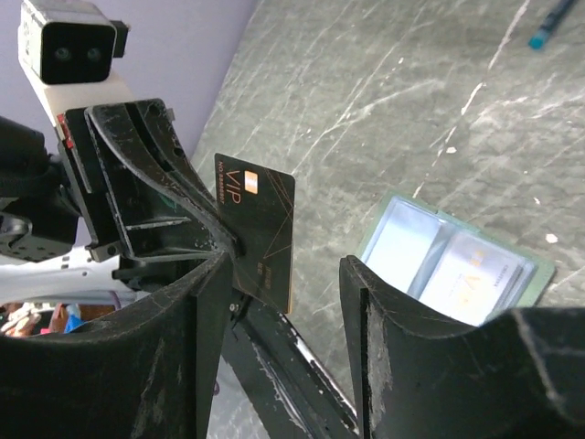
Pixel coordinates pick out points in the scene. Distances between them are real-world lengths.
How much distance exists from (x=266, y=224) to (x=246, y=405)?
367 millimetres

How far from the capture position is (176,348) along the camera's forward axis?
82 millimetres

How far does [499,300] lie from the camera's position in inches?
10.49

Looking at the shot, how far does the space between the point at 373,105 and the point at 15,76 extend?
1.789 feet

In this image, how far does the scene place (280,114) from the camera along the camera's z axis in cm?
53.8

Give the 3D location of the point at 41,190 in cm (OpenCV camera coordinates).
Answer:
(-18.7, -1.9, 25.9)

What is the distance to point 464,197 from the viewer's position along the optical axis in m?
0.31

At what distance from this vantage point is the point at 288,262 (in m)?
0.19

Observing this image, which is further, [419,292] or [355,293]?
[419,292]

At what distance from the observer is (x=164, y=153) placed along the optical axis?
8.91 inches

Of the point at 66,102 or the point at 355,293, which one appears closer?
the point at 355,293

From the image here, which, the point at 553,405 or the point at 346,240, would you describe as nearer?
the point at 553,405

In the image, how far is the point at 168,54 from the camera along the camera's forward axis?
0.65 metres

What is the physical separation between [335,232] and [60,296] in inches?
14.20

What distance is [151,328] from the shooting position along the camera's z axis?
2.92 inches

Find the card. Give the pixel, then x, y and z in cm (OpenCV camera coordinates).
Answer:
[260,228], at (-2.0, 0.6, 19.2)

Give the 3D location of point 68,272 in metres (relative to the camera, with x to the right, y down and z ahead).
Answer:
(-0.289, 0.069, 0.446)

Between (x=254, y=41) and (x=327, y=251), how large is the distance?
43.8 cm
